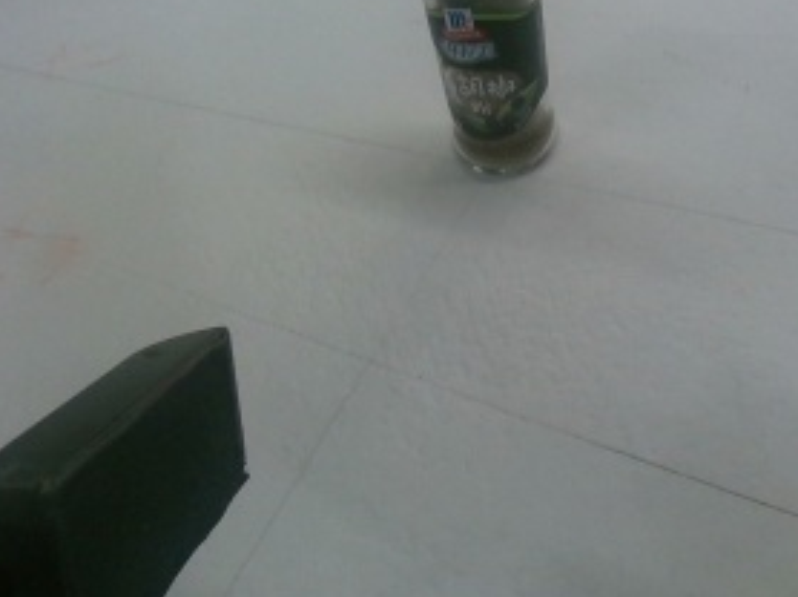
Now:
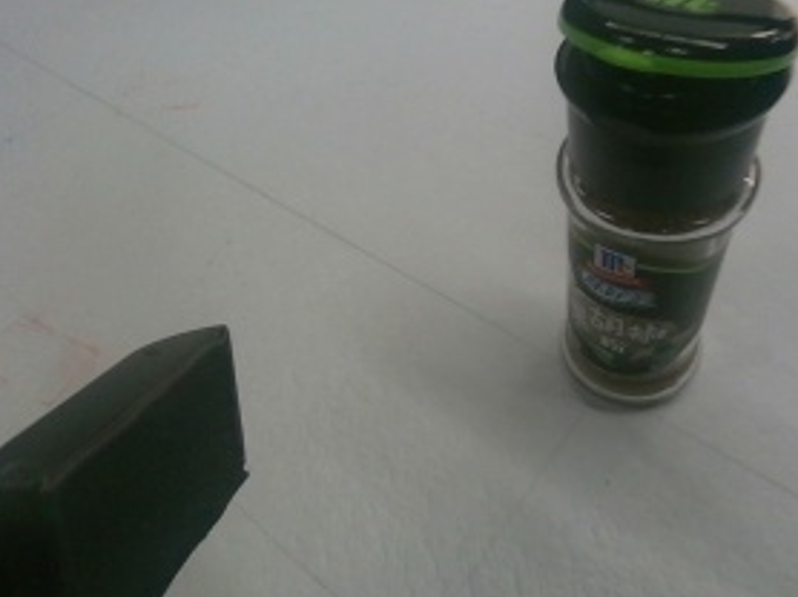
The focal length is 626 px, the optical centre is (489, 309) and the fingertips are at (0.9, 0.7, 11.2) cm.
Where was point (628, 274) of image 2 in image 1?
[470, 28]
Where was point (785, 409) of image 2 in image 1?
[627, 152]
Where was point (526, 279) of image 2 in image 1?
[418, 112]
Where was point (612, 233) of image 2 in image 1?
out of view
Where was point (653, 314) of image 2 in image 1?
[499, 65]
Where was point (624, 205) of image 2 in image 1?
out of view
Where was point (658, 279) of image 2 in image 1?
[494, 28]
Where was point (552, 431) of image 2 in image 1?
[456, 203]
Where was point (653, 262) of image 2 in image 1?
[485, 10]
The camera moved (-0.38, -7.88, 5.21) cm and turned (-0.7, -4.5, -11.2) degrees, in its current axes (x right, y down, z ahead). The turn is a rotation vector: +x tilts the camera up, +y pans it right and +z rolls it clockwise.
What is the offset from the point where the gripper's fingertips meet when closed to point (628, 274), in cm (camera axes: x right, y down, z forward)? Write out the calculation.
In image 1: (470, 28)
Lens distortion: small
Corrected for the turn = (470, 28) rotated by (0.7, 4.5, 11.2) degrees = (575, 24)
Parallax in y = 24 - 274 = -250 px
Pixels from centre = 24 - 309 = -285 px
Depth = (focal length × move down - pixels from centre × move ahead) / parallax = (626 × (-7.88) - (-285) × 5.21) / (-250) = (-4932.88 - (-1484.85)) / (-250) = -3448.03 / (-250) = 13.8 cm
Right of the camera = (x - centre x) × depth / focal length = (628 - 489) × 13.8 / 626 = 3.1 cm
Down from the camera = (y - centre y) × depth / focal length = (274 - 309) × 13.8 / 626 = -0.8 cm
Offset = (right, down, depth) - fingertips = (3.1, -0.8, 13.8) - (0.9, 0.7, 11.2) = (2.2, -1.5, 2.6) cm
If I closed now, would that point be between the fingertips? no
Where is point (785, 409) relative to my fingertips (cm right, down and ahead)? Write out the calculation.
In image 1: (627, 152)
Lens distortion: small
Corrected for the turn = (627, 152) rotated by (0.7, 4.5, 11.2) degrees = (709, 176)
Parallax in y = 176 - 409 = -233 px
Pixels from centre = 176 - 309 = -133 px
Depth = (focal length × move down - pixels from centre × move ahead) / parallax = (626 × (-7.88) - (-133) × 5.21) / (-233) = (-4932.88 - (-692.93)) / (-233) = -4239.95 / (-233) = 18.2 cm
Right of the camera = (x - centre x) × depth / focal length = (785 - 489) × 18.2 / 626 = 8.6 cm
Down from the camera = (y - centre y) × depth / focal length = (409 - 309) × 18.2 / 626 = 2.9 cm
Offset = (right, down, depth) - fingertips = (8.6, 2.9, 18.2) - (0.9, 0.7, 11.2) = (7.7, 2.2, 7.0) cm
If I closed now, would that point be between the fingertips? no
